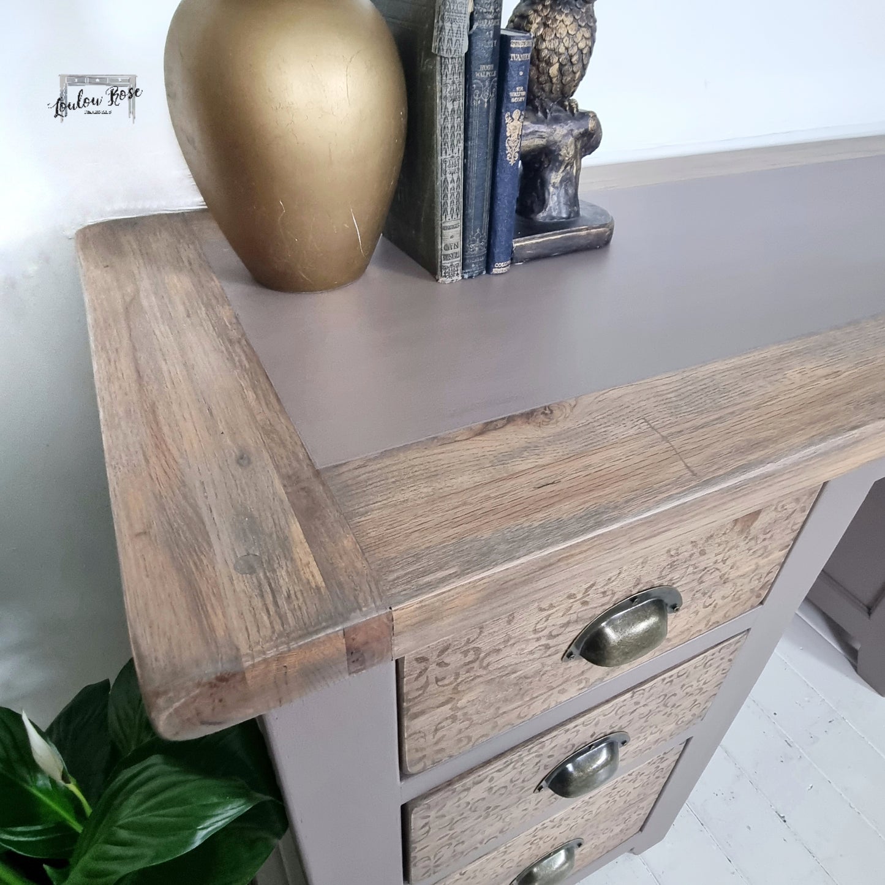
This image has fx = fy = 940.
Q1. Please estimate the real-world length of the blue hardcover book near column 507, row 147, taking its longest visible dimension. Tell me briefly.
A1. close to 17 centimetres

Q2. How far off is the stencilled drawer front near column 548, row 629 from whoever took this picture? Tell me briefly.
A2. 58 centimetres, roughly.

